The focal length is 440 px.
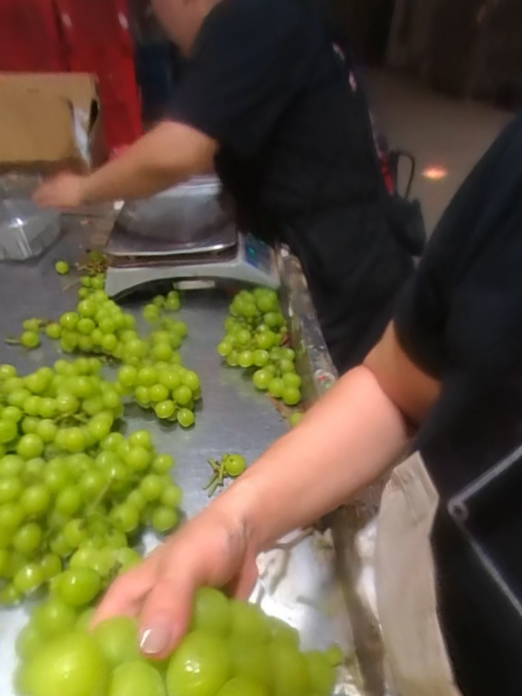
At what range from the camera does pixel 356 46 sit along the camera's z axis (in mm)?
804

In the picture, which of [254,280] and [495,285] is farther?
[254,280]

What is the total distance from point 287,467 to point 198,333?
0.557 meters

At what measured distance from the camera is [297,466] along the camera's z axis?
1.008ft

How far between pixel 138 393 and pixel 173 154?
14.66 inches

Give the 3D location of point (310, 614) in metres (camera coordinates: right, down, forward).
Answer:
(0.050, 0.269, 0.445)

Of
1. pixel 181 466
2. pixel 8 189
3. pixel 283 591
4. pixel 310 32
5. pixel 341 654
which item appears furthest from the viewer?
pixel 8 189

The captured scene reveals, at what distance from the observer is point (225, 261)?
32.18 inches

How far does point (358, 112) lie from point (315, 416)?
68.6 cm

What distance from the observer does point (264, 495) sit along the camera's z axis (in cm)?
28.2

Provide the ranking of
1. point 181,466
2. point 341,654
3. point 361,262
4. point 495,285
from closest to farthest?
point 495,285, point 341,654, point 181,466, point 361,262

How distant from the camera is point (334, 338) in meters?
0.875

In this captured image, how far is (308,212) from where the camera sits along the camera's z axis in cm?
80.0

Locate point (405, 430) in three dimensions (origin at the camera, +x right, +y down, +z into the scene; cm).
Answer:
(11.9, 6.8, 36.4)

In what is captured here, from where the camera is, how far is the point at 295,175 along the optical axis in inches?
31.59

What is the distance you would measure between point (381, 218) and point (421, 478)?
0.710 meters

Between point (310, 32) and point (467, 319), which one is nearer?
point (467, 319)

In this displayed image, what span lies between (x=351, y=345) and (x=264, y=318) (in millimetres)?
225

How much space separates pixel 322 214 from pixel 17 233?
2.033ft

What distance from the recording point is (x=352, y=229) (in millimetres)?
787

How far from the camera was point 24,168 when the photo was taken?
1.173m

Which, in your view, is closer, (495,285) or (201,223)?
(495,285)

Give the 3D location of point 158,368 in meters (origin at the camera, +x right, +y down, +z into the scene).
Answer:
(-0.149, 0.030, 0.637)
